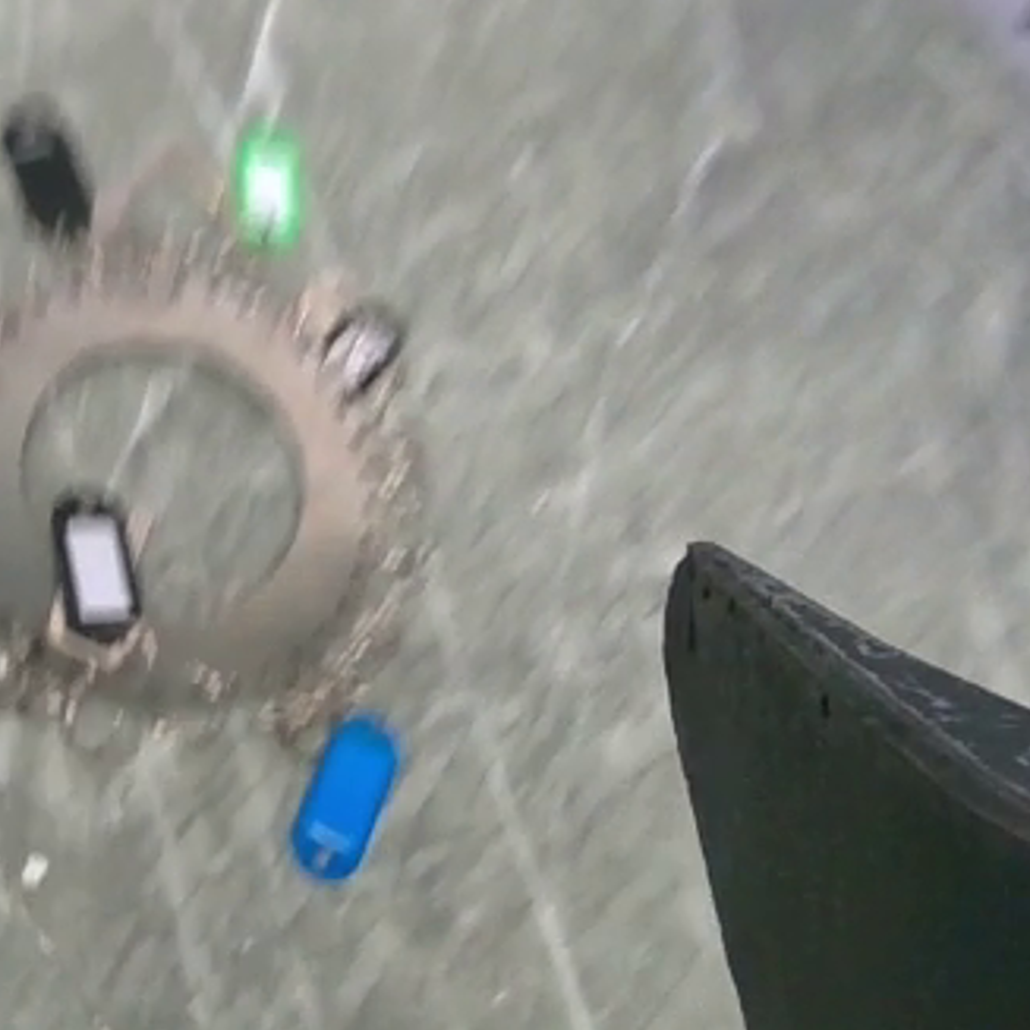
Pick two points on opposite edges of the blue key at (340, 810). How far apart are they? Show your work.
True span ≈ 4.9 cm
Endpoints: (314, 876), (379, 715)
Span in pixels = √((379 - 314)² + (876 - 715)²) = 174 px
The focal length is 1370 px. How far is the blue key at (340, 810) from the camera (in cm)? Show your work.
Distance from the camera = focal length · true span / span in pixels = 1370 · 4.9 / 174 = 38.6 cm
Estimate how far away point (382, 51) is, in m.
0.520
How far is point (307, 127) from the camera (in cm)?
49.1
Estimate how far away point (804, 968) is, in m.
0.107
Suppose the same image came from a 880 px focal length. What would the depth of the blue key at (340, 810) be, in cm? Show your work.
Distance from the camera = focal length · true span / span in pixels = 880 · 4.9 / 174 = 24.8 cm
